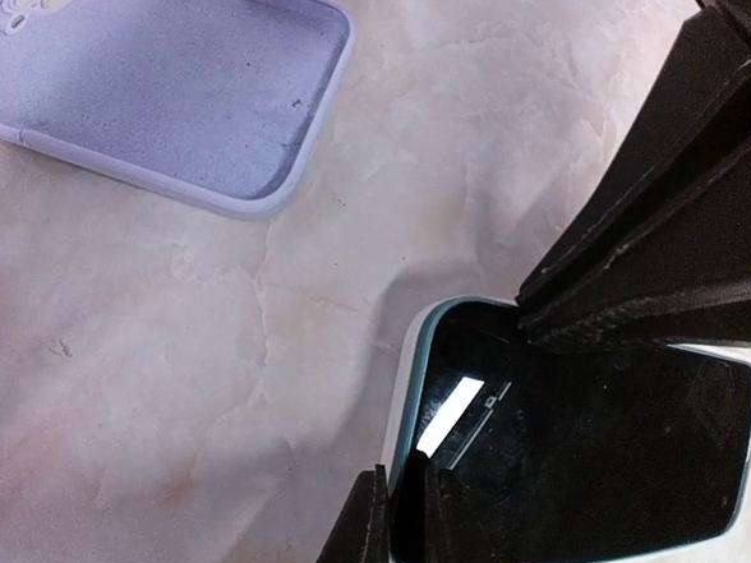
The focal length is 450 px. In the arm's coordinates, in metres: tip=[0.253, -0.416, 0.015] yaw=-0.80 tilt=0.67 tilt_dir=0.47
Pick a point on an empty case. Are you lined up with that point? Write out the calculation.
Empty case: at (169, 73)
Where the gripper would land if it went straight down: (405, 488)
Gap right in the image ≈ -0.064 m
Gap up in the image ≈ 0.107 m
Image right, in the arm's axes = (cos(yaw), sin(yaw)) = (cos(-0.80), sin(-0.80)) = (0.697, -0.717)
Image up, in the arm's axes = (-sin(yaw), cos(yaw)) = (0.717, 0.697)
Move = gap right × image right + gap up × image up = -0.064 × (0.697, -0.717) + 0.107 × (0.717, 0.697) = (0.032, 0.120) m
New position = tip + move = (0.253, -0.416) + (0.032, 0.120) = (0.285, -0.296) m
Distance to move = √(0.032² + 0.120²) = 0.124 m
Lined up (within 0.02 m)? 0.124 ≥ 0.02, so no
